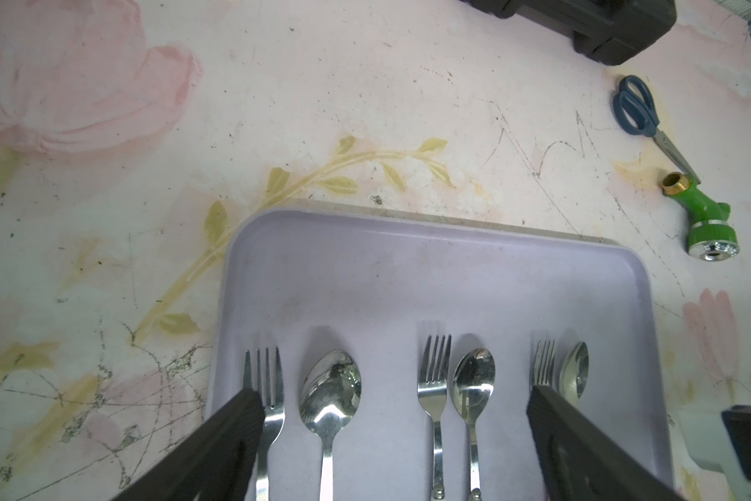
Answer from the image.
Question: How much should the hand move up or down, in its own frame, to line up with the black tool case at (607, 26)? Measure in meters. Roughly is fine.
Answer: Move the gripper 0.14 meters up.

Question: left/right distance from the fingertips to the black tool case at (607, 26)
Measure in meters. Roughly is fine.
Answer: Around 0.21 meters to the right.

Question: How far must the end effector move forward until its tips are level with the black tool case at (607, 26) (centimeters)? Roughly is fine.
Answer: About 28 centimeters, forward only.

